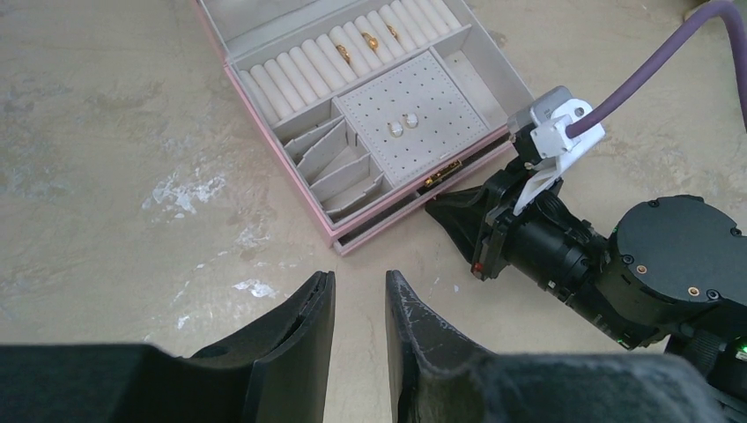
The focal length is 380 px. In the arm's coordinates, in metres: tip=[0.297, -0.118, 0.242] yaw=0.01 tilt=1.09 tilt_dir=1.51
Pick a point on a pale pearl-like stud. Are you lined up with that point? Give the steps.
Pale pearl-like stud: pixel (395, 128)
Spot straight below the gripper: (334, 300)
Offset right in the image ≈ 0.043 m
Offset up in the image ≈ 0.142 m
Image right, in the arm's axes = (cos(yaw), sin(yaw)) = (cos(0.01), sin(0.01)) = (1.000, 0.010)
Image up, in the arm's axes = (-sin(yaw), cos(yaw)) = (-0.010, 1.000)
Move = offset right × image right + offset up × image up = 0.043 × (1.000, 0.010) + 0.142 × (-0.010, 1.000) = (0.042, 0.142) m
New position = tip + move = (0.297, -0.118) + (0.042, 0.142) = (0.339, 0.024) m
Distance to move = √(0.042² + 0.142²) = 0.148 m
Lined up (within 0.02 m)? 0.148 ≥ 0.02, so no
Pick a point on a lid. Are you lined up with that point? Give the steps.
Lid: pixel (250, 22)
Spot straight below the gripper: (334, 300)
Offset right in the image ≈ -0.082 m
Offset up in the image ≈ 0.218 m
Image right, in the arm's axes = (cos(yaw), sin(yaw)) = (cos(0.01), sin(0.01)) = (1.000, 0.010)
Image up, in the arm's axes = (-sin(yaw), cos(yaw)) = (-0.010, 1.000)
Move = offset right × image right + offset up × image up = -0.082 × (1.000, 0.010) + 0.218 × (-0.010, 1.000) = (-0.084, 0.217) m
New position = tip + move = (0.297, -0.118) + (-0.084, 0.217) = (0.213, 0.099) m
Distance to move = √((-0.084)² + 0.217²) = 0.233 m
Lined up (within 0.02 m)? 0.233 ≥ 0.02, so no
